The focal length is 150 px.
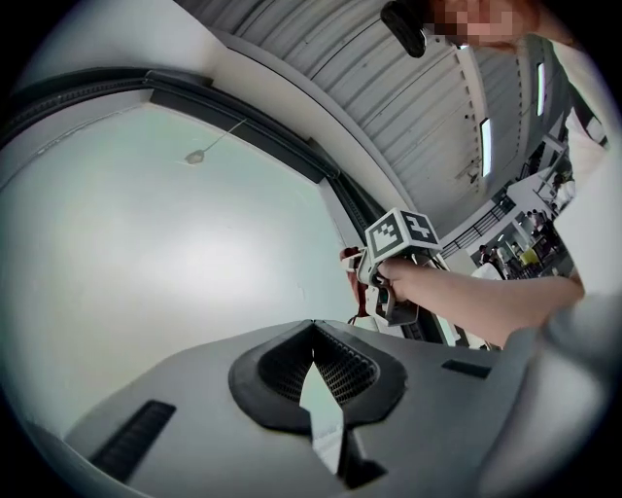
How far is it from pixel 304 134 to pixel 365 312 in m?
1.33

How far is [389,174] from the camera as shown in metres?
1.60

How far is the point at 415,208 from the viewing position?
2.28 m

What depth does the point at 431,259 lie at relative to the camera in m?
0.17

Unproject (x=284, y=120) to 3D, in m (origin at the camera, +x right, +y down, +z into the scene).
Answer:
(-0.211, -0.989, 0.919)

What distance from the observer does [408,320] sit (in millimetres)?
188

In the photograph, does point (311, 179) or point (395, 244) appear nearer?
point (395, 244)

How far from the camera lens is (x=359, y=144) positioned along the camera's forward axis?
1.19 metres

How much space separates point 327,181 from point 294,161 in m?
0.16

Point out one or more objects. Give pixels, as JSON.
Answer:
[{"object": "glass", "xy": [117, 243]}]

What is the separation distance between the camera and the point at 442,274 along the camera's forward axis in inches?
5.67

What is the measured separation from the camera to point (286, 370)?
7.1cm

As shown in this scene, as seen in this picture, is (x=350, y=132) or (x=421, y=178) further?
(x=421, y=178)

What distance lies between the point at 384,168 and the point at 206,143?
5.935 ft

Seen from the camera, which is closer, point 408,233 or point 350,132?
point 408,233

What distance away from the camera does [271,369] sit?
61 millimetres

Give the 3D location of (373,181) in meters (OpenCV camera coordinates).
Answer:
(0.725, -0.767, 1.550)

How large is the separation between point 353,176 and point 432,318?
1.52 m
